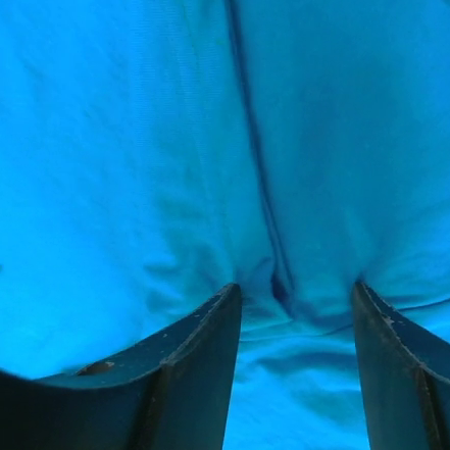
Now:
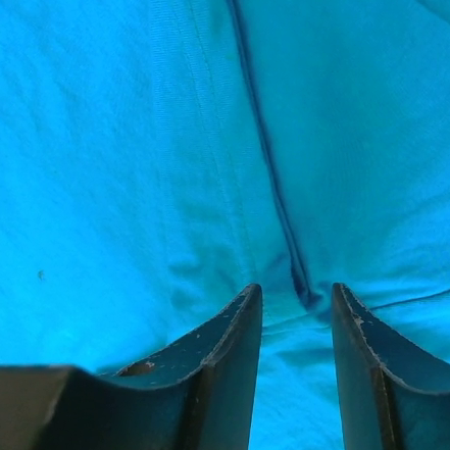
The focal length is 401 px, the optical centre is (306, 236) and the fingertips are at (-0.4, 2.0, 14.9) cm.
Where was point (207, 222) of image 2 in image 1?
[188, 221]
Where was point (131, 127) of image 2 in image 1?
[105, 112]
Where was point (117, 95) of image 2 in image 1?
[91, 77]
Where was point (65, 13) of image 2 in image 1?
out of view
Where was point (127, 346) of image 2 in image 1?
[95, 347]
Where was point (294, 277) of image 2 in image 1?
[276, 281]
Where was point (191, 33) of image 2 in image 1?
[177, 11]
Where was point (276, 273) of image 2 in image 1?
[260, 277]
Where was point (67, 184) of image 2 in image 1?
[33, 172]
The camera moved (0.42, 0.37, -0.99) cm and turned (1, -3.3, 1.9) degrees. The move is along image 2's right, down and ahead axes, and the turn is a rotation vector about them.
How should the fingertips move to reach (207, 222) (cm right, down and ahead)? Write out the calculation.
In image 1: (188, 221)
Lens distortion: small, but there's too little parallax to triangulate reliably
Estimated depth ≈ 16.4 cm
Right of the camera = (x − centre x) × depth ÷ focal length = (207 − 306) × 16.4 ÷ 401 = -4.0 cm
Down from the camera = (y − centre y) × depth ÷ focal length = (222 − 236) × 16.4 ÷ 401 = -0.6 cm
Offset = (right, down, depth) − fingertips = (-4.0, -0.6, 16.4) − (-0.4, 2.0, 14.9) = (-3.6, -2.6, 1.5) cm
Between the fingers? no
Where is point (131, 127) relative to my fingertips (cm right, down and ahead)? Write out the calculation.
In image 1: (105, 112)
Lens distortion: small
Corrected for the turn = (105, 112) rotated by (-1, 3.3, -1.9) degrees = (130, 129)
Parallax in y = 129 − 127 = 2 px, too small to triangulate
Estimated depth ≈ 15.4 cm
Right of the camera = (x − centre x) × depth ÷ focal length = (131 − 306) × 15.4 ÷ 401 = -6.7 cm
Down from the camera = (y − centre y) × depth ÷ focal length = (127 − 236) × 15.4 ÷ 401 = -4.2 cm
Offset = (right, down, depth) − fingertips = (-6.7, -4.2, 15.4) − (-0.4, 2.0, 14.9) = (-6.3, -6.2, 0.5) cm
Between the fingers? no
